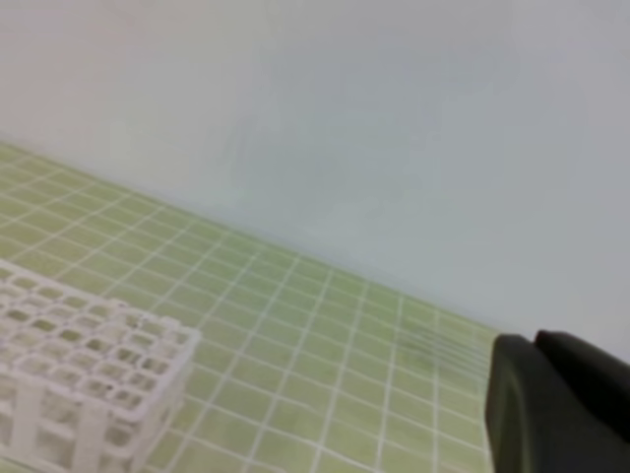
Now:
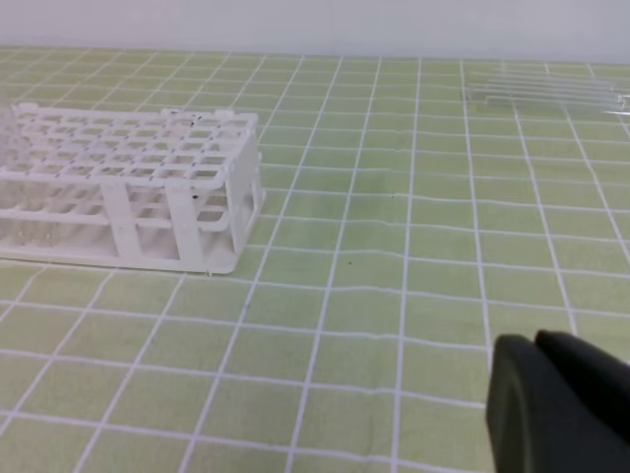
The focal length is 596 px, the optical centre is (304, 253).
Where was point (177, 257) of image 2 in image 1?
[68, 466]
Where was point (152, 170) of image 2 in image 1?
[77, 378]
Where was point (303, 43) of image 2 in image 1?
[268, 231]
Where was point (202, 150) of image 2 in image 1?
[135, 365]
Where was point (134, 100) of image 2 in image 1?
[90, 243]
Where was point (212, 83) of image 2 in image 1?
[171, 246]
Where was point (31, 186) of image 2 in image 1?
out of view
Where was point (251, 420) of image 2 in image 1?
out of view
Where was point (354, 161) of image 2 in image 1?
[278, 386]
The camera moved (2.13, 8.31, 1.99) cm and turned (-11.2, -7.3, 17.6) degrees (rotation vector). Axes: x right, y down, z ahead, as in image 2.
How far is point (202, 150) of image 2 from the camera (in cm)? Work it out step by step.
Same point in image 1: (135, 365)
Lens distortion: small
Corrected for the turn = (135, 365) rotated by (11.2, 7.3, -17.6) degrees = (239, 280)
Parallax in y = 280 - 150 = 130 px
Pixels from centre = 280 - 253 = 27 px
Depth = (focal length · move down - pixels from centre · move ahead) / parallax = (596 · 8.31 - 27 · 1.99) / 130 = (4952.76 - 53.73) / 130 = 4899.03 / 130 = 37.7 cm
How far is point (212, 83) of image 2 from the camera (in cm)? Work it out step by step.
Same point in image 1: (171, 246)
Lens distortion: small
Corrected for the turn = (171, 246) rotated by (11.2, 7.3, -17.6) degrees = (233, 160)
Parallax in y = 160 - 83 = 77 px
Pixels from centre = 160 - 253 = -93 px
Depth = (focal length · move down - pixels from centre · move ahead) / parallax = (596 · 8.31 - (-93) · 1.99) / 77 = (4952.76 - (-185.07)) / 77 = 5137.83 / 77 = 66.7 cm
